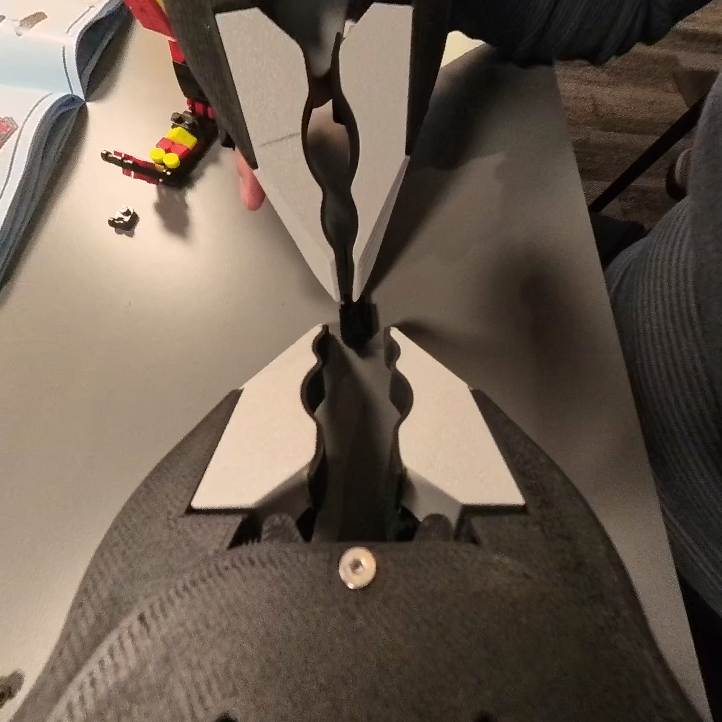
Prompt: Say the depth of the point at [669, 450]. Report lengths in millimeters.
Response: 160

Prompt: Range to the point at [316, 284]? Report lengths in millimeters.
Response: 162

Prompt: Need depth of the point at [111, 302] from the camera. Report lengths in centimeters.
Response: 15.0

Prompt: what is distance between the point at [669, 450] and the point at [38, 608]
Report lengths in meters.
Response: 0.291

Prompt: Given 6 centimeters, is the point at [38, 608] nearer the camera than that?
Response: No

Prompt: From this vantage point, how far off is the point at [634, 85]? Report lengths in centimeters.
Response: 127.8

